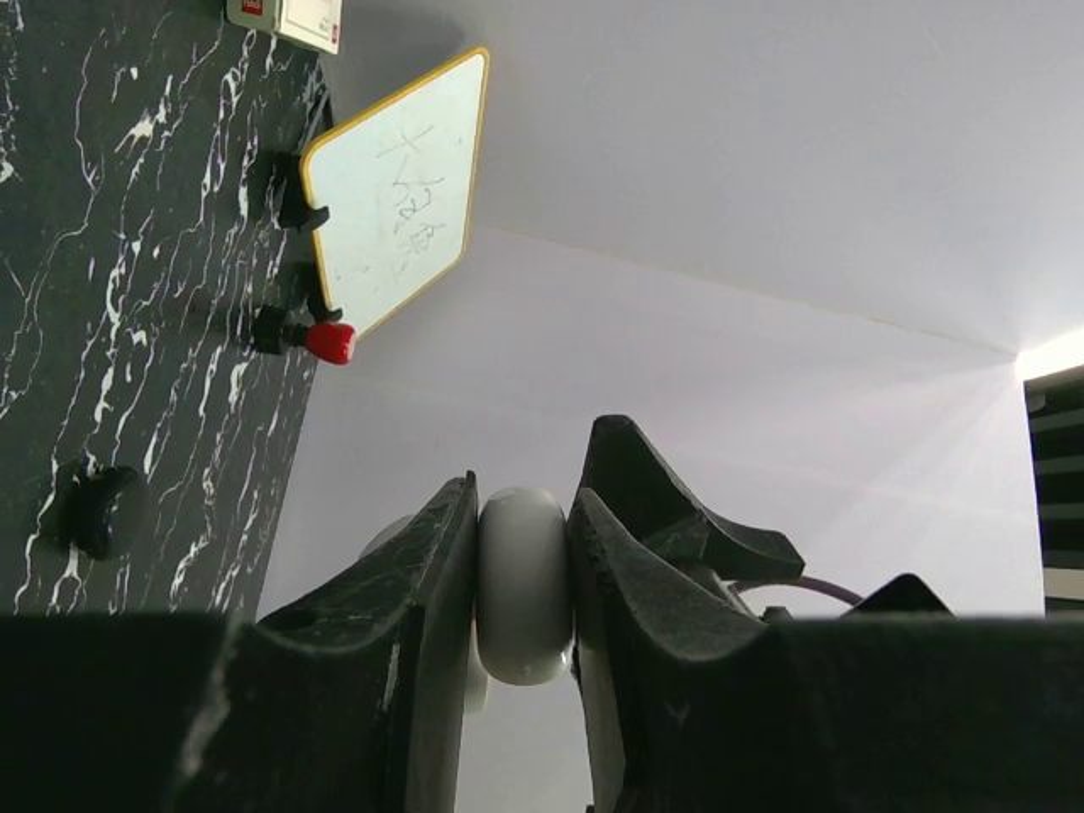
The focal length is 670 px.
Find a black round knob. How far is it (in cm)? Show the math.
Position in the image: (110, 500)
Edge pixels: (108, 468), (108, 558)
Size in pixels = 558 - 468 = 90 px
True size: about 4.6 cm
Distance = focal length * true size / size in pixels = 670 * 4.6 / 90 = 34.2 cm
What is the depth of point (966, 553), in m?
0.854
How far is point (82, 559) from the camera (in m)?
0.345
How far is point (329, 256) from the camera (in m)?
0.605
